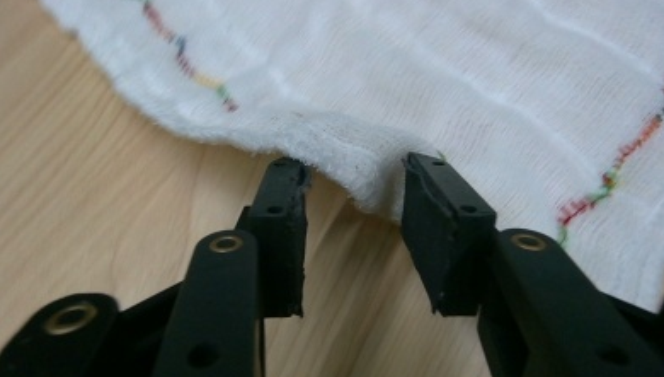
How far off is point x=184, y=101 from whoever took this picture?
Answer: 14.4 cm, roughly.
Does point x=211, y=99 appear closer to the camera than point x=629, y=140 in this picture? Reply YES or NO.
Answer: NO
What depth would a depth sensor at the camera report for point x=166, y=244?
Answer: 12.2 cm.
